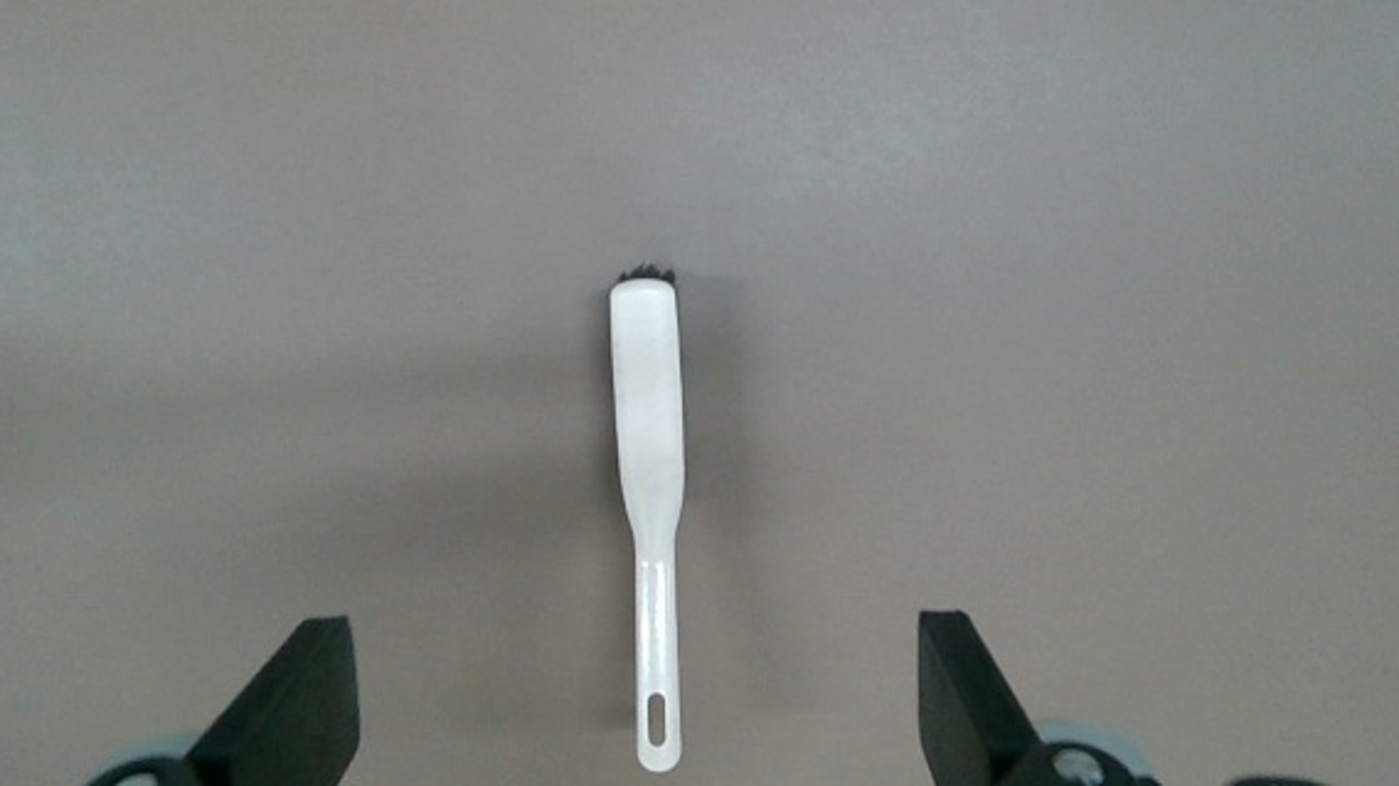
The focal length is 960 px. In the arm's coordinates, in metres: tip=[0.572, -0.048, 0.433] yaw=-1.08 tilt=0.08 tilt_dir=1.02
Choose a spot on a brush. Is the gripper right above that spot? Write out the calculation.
Brush: pixel (649, 383)
Going straight down, the gripper lands at: (704, 343)
Offset right in the image ~ -0.031 m
Offset up in the image ~ -0.018 m
Image right, in the arm's axes = (cos(yaw), sin(yaw)) = (cos(-1.08), sin(-1.08)) = (0.471, -0.882)
Image up, in the arm's axes = (-sin(yaw), cos(yaw)) = (0.882, 0.471)
Move = offset right * image right + offset up * image up = -0.031 * (0.471, -0.882) + (-0.018) * (0.882, 0.471) = (-0.030, 0.019) m
Goal = tip + move = (0.572, -0.048) + (-0.030, 0.019) = (0.542, -0.029) m
Length of the move = sqrt((-0.030)**2 + 0.019**2) = 0.036 m
Lined up (within 0.02 m)? 0.036 >= 0.02, so no
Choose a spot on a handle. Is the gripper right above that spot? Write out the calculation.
Handle: pixel (658, 723)
Going straight down, the gripper lands at: (704, 343)
Offset right in the image ~ -0.028 m
Offset up in the image ~ -0.218 m
Image right, in the arm's axes = (cos(yaw), sin(yaw)) = (cos(-1.08), sin(-1.08)) = (0.471, -0.882)
Image up, in the arm's axes = (-sin(yaw), cos(yaw)) = (0.882, 0.471)
Move = offset right * image right + offset up * image up = -0.028 * (0.471, -0.882) + (-0.218) * (0.882, 0.471) = (-0.205, -0.078) m
Goal = tip + move = (0.572, -0.048) + (-0.205, -0.078) = (0.367, -0.126) m
Length of the move = sqrt((-0.205)**2 + (-0.078)**2) = 0.219 m
Lined up (within 0.02 m)? 0.219 >= 0.02, so no
